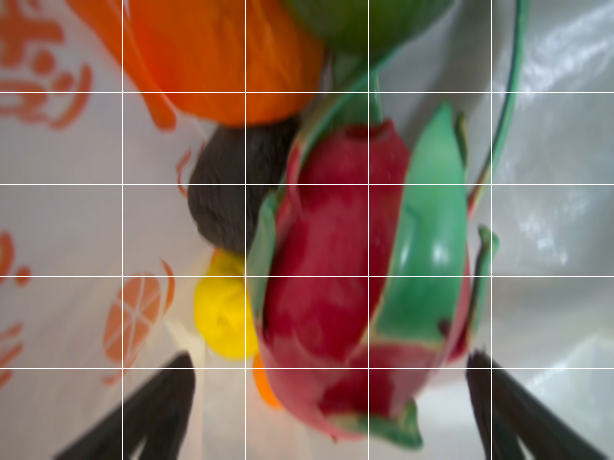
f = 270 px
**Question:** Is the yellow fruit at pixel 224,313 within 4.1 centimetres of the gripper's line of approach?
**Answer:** No

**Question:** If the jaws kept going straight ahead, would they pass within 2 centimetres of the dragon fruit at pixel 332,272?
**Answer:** No

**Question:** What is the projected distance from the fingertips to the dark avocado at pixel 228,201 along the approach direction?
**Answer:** 6.3 centimetres.

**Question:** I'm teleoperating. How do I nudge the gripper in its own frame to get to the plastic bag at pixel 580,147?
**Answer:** Move 10.3 centimetres to the right, 6.0 centimetres up and 4.6 centimetres forward.

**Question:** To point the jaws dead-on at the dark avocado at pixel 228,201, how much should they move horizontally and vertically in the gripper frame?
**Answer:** 5.1 centimetres to the left and 3.1 centimetres up, then it's aligned.

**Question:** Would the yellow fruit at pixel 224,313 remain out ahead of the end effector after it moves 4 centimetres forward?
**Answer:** Yes

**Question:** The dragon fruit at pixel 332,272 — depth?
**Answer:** Estimated at 8.3 centimetres.

